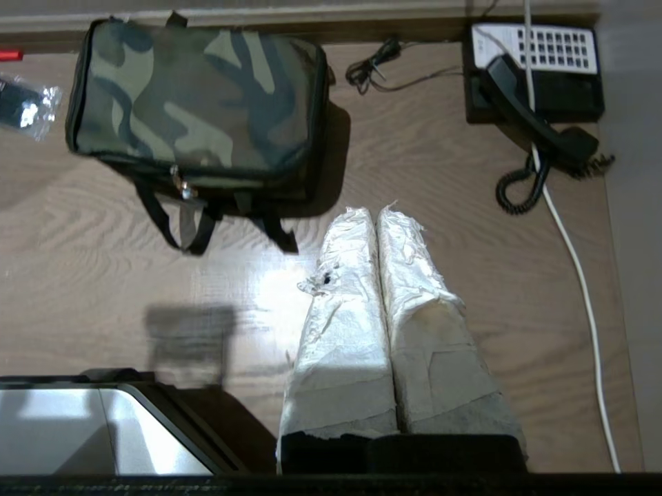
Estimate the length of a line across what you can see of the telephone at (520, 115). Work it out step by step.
Actual size ≈ 20.7 cm
Edges: (470, 123), (603, 104)
Apparent size = √((603 − 470)² + (123 − 104)²) = 134 px
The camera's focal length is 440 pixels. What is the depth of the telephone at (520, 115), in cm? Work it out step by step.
Depth = focal length × actual size ÷ apparent size = 440 × 20.7 ÷ 134 = 68.0 cm
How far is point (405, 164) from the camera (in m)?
0.718
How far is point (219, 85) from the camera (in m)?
0.560
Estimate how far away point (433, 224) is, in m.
0.691
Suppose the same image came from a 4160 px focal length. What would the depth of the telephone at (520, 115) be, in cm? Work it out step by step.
Depth = focal length × actual size ÷ apparent size = 4160 × 20.7 ÷ 134 = 642.6 cm
